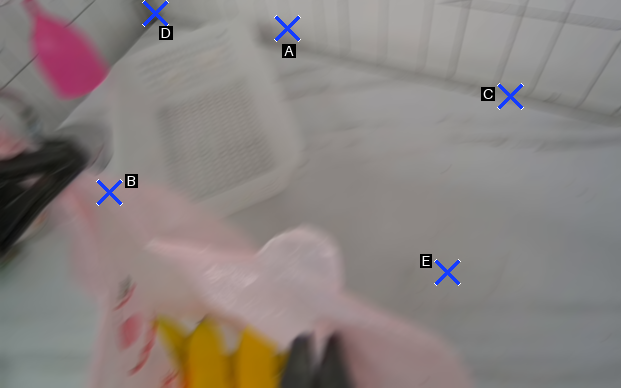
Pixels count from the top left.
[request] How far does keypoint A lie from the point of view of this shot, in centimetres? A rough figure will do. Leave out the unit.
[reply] 76
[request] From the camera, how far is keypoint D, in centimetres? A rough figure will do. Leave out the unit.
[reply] 91
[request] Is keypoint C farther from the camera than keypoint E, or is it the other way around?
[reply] keypoint C
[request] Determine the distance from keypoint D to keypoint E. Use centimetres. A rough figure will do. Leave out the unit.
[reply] 87
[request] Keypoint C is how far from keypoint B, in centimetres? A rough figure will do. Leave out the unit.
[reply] 65
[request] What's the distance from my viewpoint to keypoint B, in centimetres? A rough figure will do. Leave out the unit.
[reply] 19
